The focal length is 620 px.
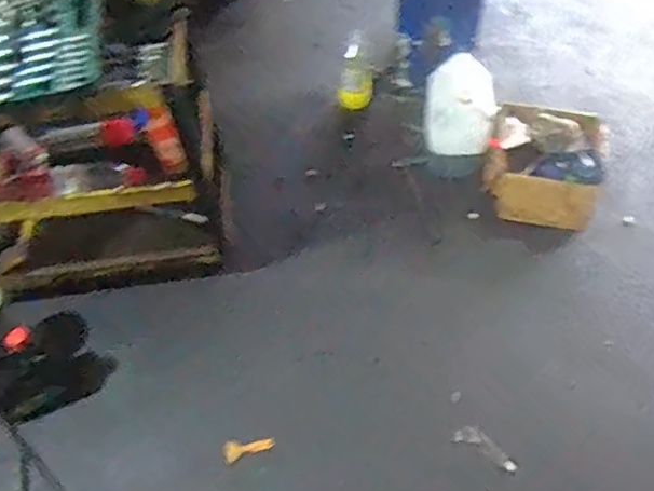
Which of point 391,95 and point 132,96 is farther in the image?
point 391,95

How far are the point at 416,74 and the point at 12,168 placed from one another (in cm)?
139.8

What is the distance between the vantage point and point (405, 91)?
2286mm

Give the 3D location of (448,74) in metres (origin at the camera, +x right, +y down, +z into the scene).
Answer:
(0.373, -0.524, 1.898)

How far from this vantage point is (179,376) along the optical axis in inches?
71.34

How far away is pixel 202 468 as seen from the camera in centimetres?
165.0

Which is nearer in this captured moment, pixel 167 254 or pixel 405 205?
pixel 167 254

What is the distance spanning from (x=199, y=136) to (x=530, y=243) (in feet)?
3.504

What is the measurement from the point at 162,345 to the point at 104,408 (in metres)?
0.230

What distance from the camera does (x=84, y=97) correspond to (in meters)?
1.253

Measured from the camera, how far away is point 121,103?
50.81 inches

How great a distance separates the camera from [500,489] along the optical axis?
1532mm

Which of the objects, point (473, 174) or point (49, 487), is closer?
point (49, 487)

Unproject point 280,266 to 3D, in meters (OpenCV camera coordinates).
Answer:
(-0.146, 0.063, 1.923)

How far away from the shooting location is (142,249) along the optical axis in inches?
70.94

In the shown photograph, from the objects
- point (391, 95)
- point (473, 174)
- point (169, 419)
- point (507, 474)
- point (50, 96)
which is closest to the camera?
point (50, 96)

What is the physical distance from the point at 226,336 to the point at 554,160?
3.711 ft

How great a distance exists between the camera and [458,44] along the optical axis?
2.092 m

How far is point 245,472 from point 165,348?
45.1 cm

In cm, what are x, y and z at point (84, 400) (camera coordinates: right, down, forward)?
(-67.7, 43.4, 173.9)

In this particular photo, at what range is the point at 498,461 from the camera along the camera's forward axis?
1541 mm

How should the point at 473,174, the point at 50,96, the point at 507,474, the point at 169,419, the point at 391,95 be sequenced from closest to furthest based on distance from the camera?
1. the point at 50,96
2. the point at 507,474
3. the point at 169,419
4. the point at 473,174
5. the point at 391,95

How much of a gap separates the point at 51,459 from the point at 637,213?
1817mm
